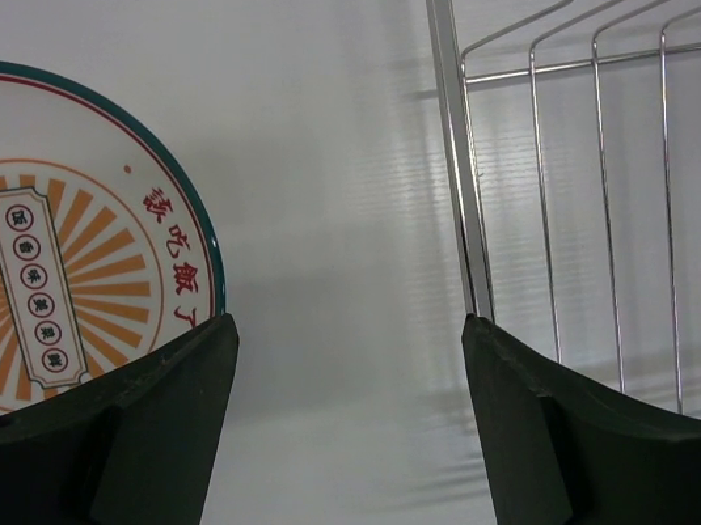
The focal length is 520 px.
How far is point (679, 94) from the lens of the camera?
0.25 metres

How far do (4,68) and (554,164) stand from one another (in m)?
0.26

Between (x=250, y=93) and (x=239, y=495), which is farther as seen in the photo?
(x=239, y=495)

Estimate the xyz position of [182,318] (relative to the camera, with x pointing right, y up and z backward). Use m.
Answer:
(-0.080, -0.027, -0.249)

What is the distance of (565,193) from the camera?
9.99 inches

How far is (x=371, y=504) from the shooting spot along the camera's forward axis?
27.4 cm

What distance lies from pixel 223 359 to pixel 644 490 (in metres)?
0.11

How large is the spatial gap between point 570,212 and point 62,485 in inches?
9.66

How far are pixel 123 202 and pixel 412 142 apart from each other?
0.14 metres

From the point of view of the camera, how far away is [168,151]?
9.59 inches

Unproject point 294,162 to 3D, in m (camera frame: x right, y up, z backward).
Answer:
(-0.027, 0.048, -0.247)

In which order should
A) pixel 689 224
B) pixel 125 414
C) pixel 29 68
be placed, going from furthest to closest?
1. pixel 689 224
2. pixel 29 68
3. pixel 125 414

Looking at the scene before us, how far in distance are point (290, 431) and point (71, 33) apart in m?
0.22

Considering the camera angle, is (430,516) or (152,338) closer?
(152,338)

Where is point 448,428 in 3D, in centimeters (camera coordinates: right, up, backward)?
(5.2, -8.8, -27.0)

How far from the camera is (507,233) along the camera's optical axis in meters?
0.26

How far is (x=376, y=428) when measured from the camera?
26.8 cm

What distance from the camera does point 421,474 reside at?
27.3cm

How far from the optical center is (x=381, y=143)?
0.811 feet

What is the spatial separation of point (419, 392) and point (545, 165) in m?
0.13

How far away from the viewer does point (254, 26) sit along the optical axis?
0.778 ft

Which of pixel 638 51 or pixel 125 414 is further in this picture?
pixel 638 51

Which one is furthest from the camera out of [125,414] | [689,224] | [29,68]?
[689,224]
